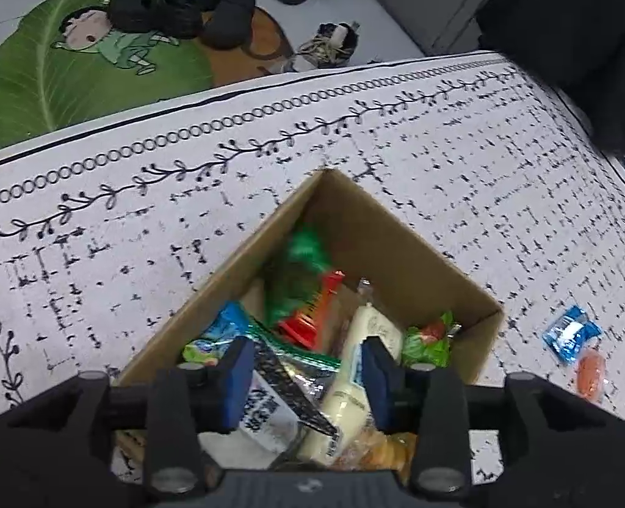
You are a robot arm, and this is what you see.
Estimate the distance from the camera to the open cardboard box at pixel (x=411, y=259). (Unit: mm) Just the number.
288
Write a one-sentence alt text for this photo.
A gripper hovers over an open cardboard box of packaged items on a white cloth with black patterns.
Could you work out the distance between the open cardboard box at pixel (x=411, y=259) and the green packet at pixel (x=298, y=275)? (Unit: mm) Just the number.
74
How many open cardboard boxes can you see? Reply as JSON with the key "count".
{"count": 1}
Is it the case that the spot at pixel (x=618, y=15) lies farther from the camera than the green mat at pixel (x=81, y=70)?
No
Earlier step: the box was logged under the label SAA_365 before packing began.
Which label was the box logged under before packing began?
SAA_365
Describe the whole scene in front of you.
Your gripper's two jaws are over a brown cardboard box holding colourful packets, standing on a white cloth printed with black marks and a vine border. A small blue packet and an orange-pink one lie on the cloth to the right. Beyond the cloth's edge are some shoes and a green mat with a cartoon figure.
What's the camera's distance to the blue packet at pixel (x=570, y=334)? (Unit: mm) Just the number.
386
